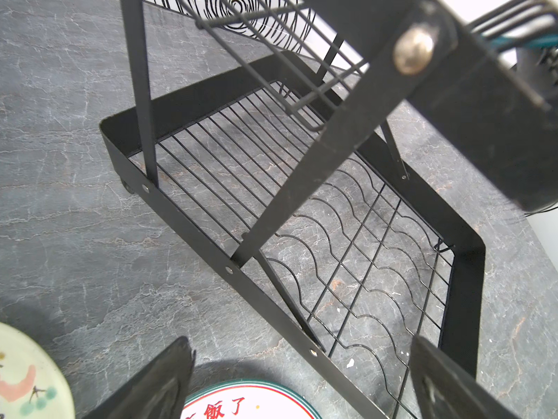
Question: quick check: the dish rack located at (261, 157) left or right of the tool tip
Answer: left

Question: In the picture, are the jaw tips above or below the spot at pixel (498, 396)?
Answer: above

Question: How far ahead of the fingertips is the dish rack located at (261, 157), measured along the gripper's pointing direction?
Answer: 0.264 m

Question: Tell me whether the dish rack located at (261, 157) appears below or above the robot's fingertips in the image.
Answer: above

